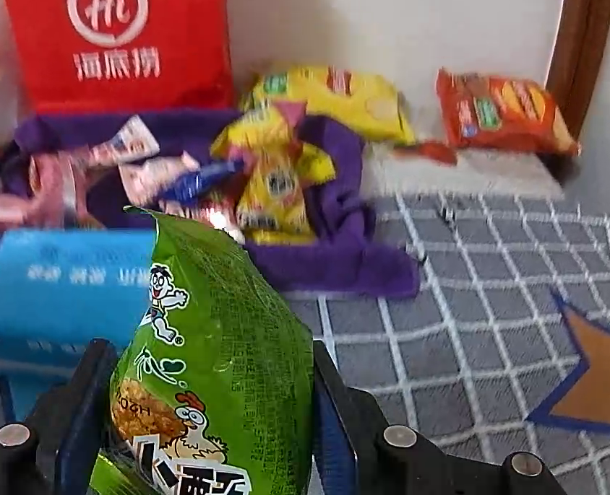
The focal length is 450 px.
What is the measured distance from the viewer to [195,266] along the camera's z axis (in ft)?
0.282

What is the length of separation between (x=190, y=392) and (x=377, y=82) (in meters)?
0.490

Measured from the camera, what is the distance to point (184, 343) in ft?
0.259

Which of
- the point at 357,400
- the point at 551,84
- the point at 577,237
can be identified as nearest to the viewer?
the point at 357,400

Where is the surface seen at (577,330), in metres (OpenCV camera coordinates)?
(0.221, 0.065, 0.301)

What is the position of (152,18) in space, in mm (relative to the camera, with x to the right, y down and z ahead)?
(-136, -220, 366)

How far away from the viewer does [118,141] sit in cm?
37.6

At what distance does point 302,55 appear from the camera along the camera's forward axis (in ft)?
1.704

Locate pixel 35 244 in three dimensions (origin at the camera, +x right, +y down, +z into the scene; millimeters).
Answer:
(-164, -1, 238)

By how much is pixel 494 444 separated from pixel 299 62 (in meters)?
0.467

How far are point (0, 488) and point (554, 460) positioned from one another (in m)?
0.283

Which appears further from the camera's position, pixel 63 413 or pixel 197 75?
pixel 197 75

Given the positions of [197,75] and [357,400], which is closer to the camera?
[357,400]

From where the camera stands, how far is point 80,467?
0.230 ft

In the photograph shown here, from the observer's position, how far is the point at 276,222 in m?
0.317

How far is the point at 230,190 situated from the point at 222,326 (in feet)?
0.872

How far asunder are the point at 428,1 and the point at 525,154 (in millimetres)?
221

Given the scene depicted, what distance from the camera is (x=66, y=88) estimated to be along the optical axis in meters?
0.406

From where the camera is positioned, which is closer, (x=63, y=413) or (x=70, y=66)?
(x=63, y=413)

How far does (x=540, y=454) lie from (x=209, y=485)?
23.8 cm

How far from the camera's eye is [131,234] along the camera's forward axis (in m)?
0.253

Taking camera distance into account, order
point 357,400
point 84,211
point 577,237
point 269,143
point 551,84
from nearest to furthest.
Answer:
point 357,400 → point 84,211 → point 269,143 → point 577,237 → point 551,84

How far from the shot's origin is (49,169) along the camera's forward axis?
11.74 inches
